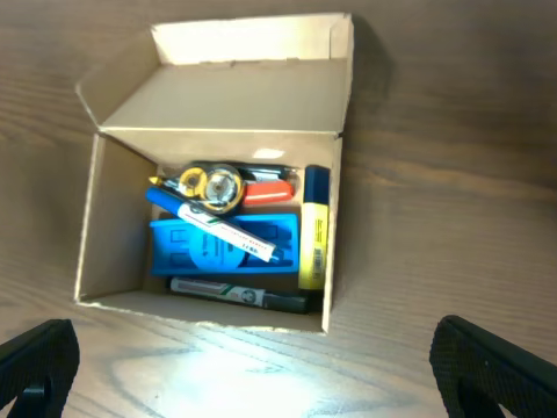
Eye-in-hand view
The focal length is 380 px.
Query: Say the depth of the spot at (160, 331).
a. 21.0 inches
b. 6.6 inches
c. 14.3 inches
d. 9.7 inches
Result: c.
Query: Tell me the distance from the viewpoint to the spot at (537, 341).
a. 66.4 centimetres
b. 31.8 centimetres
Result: b.
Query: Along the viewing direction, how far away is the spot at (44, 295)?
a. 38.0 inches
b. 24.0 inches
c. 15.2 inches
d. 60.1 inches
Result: c.
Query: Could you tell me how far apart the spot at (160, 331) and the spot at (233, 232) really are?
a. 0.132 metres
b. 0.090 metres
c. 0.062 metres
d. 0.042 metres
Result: a.
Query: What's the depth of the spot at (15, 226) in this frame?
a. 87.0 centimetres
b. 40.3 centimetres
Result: b.
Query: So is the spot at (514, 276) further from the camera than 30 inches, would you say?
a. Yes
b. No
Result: b.
